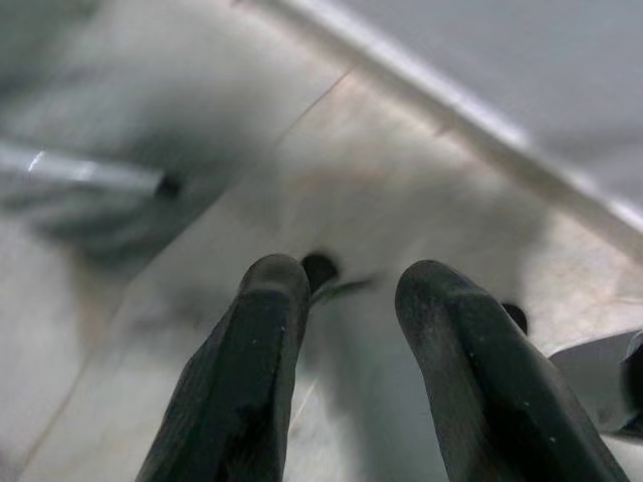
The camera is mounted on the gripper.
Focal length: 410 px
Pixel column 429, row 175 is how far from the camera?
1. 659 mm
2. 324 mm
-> 1.
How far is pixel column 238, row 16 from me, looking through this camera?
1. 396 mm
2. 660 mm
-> 2.
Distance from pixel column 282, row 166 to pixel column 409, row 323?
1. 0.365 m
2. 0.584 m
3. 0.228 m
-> 2.
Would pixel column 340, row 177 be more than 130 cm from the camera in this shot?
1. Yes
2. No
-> 2.
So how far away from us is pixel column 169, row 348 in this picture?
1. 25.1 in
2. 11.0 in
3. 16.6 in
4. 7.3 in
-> 1.
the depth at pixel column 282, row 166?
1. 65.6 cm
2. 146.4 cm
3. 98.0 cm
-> 1.
